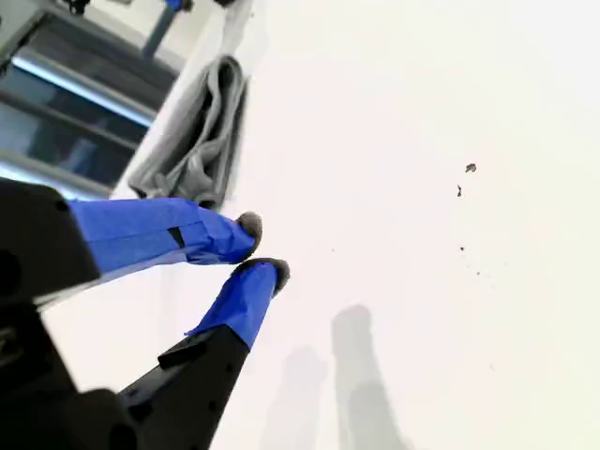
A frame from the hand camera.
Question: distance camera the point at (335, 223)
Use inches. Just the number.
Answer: 7.5

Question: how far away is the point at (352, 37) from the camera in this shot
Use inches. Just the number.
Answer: 10.1

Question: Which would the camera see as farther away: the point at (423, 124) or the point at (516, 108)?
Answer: point at (423, 124)

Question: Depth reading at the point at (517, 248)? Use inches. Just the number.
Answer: 4.7

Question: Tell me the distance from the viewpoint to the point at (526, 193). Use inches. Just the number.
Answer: 4.9

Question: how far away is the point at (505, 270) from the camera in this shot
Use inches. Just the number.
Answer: 4.7

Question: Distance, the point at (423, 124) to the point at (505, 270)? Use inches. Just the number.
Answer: 2.9

